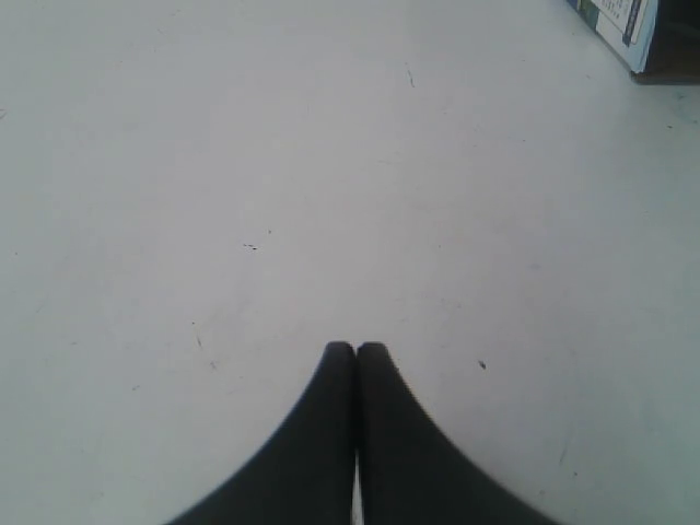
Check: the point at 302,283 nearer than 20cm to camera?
No
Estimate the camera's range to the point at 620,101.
The camera is 42.4cm from the point at 620,101.
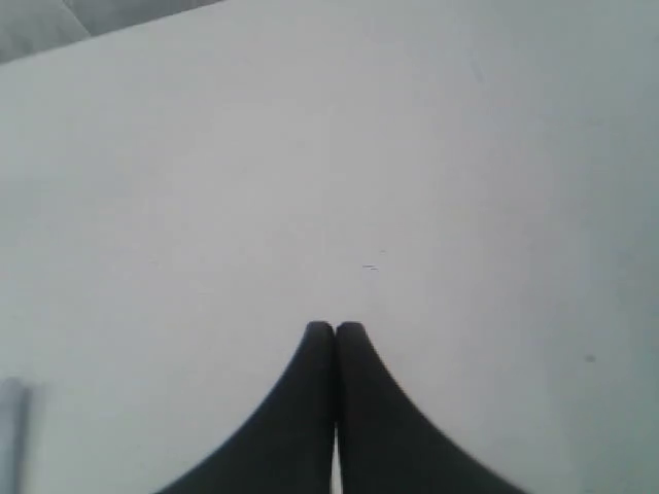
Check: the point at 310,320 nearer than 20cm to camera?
No
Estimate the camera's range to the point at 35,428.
The camera is 36.6cm from the point at 35,428.
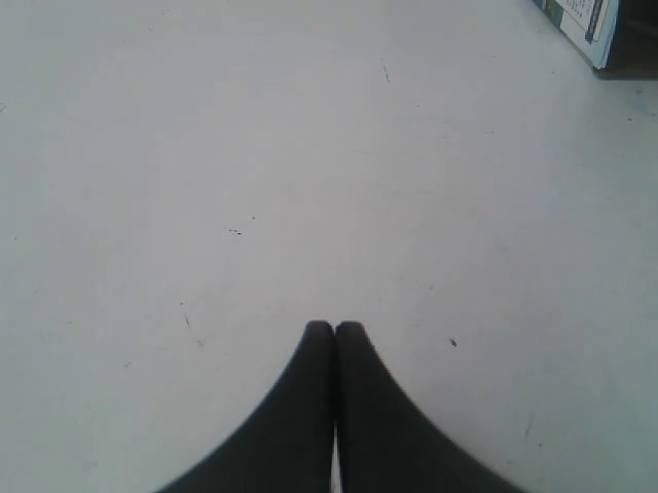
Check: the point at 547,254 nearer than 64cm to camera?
Yes
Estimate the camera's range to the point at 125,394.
The camera is 24.2cm from the point at 125,394.
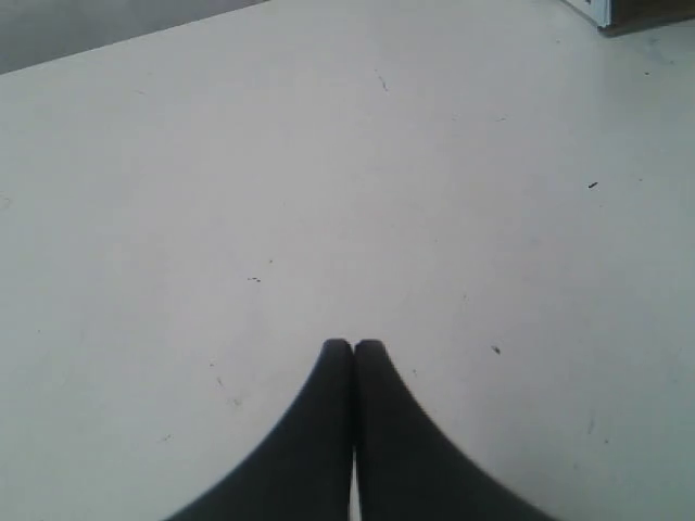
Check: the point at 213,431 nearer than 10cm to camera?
No
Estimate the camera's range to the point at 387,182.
The camera is 36.4cm from the point at 387,182.
